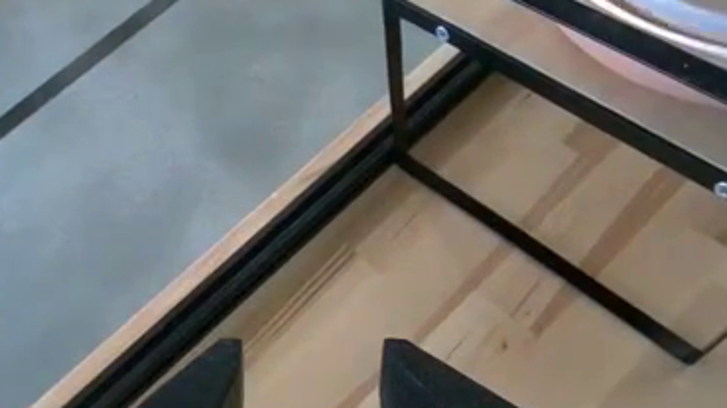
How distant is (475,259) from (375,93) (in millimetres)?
1270

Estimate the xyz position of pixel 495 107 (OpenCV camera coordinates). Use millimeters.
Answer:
(87, -65, 460)

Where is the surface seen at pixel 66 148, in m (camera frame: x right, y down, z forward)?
(-0.792, -0.150, 1.615)

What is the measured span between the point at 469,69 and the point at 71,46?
5.588 feet

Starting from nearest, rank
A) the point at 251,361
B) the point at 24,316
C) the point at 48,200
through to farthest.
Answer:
1. the point at 251,361
2. the point at 24,316
3. the point at 48,200

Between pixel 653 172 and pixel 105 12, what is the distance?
1.850 m

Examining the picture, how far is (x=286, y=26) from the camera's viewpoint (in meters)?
1.792

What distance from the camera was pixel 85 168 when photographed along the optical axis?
1.574 meters

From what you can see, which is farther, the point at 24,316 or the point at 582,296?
the point at 24,316

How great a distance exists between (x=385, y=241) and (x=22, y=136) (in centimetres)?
157.5

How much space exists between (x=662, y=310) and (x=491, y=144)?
14.4 centimetres

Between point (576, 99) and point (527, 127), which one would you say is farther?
point (527, 127)

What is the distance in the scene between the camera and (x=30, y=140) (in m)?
1.643

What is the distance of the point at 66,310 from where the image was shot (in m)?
1.355

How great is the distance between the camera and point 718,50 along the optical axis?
0.226 metres

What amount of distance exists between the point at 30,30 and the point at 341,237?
6.156ft

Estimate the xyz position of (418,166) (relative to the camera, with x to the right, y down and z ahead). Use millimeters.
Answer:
(34, -24, 434)

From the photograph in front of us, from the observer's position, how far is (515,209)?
1.363 feet

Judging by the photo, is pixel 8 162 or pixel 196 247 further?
pixel 8 162

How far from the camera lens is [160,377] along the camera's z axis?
1.198ft

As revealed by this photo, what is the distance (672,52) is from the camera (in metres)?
0.230

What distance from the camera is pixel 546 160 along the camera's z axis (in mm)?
434

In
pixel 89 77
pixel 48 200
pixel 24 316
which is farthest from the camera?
pixel 89 77
